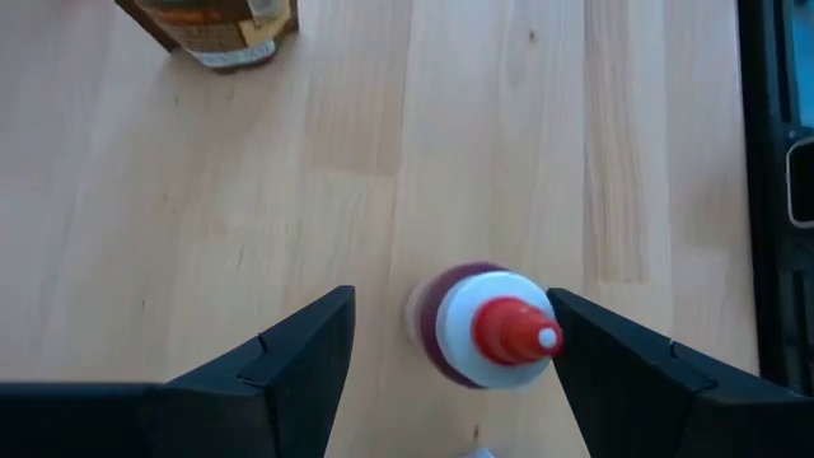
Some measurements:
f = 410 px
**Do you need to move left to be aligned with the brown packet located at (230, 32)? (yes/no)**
yes

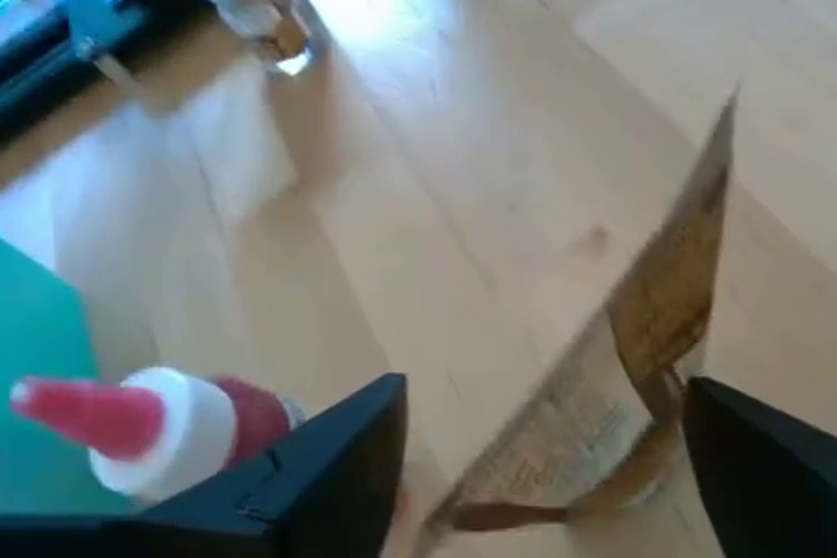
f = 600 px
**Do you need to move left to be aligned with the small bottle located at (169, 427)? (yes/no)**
yes

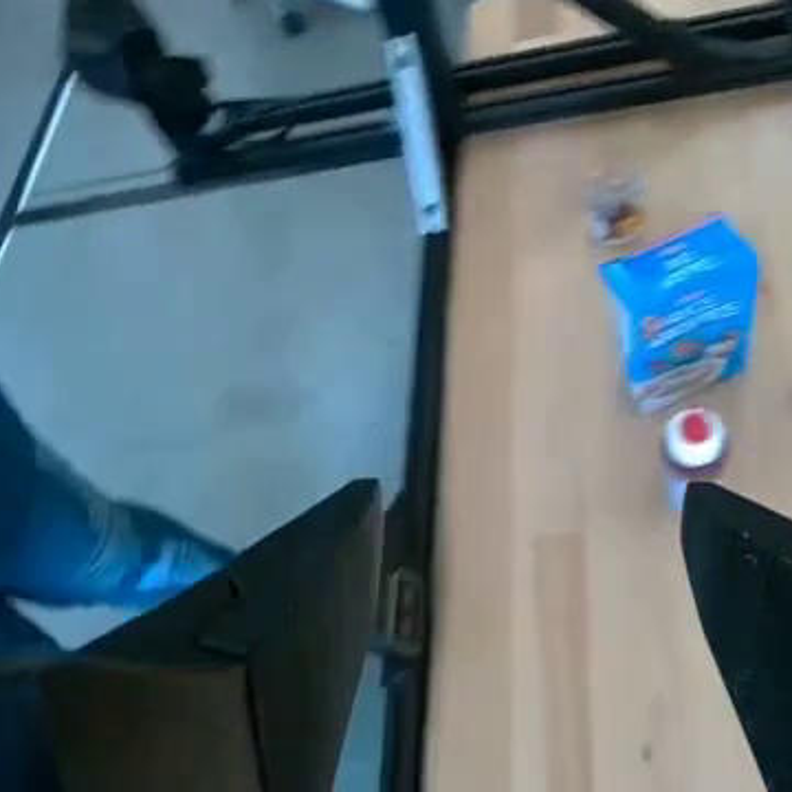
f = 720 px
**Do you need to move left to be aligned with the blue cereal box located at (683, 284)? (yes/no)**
no

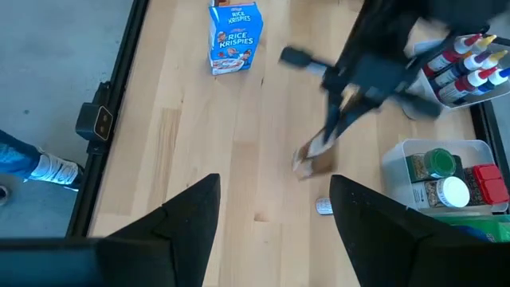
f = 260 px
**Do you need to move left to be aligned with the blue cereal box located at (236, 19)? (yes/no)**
yes

